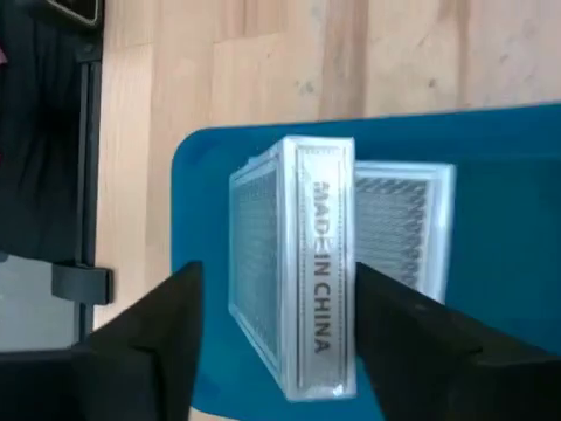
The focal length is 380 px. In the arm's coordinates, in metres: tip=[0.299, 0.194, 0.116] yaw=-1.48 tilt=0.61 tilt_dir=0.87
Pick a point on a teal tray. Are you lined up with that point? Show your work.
Teal tray: at (520, 211)
Spot straight below the gripper: (277, 276)
Gap right in the picture ~ 0.078 m
Gap up in the picture ~ 0.024 m
Picture right, in the arm's axes = (cos(yaw), sin(yaw)) = (cos(-1.48), sin(-1.48)) = (0.091, -0.996)
Picture up, in the arm's axes = (-sin(yaw), cos(yaw)) = (0.996, 0.091)
Move = gap right * picture right + gap up * picture up = 0.078 * (0.091, -0.996) + 0.024 * (0.996, 0.091) = (0.031, -0.076) m
Target = tip + move = (0.299, 0.194) + (0.031, -0.076) = (0.330, 0.118) m
Distance to move = sqrt(0.031**2 + (-0.076)**2) = 0.082 m
Lined up (within 0.02 m)? 0.082 >= 0.02, so no
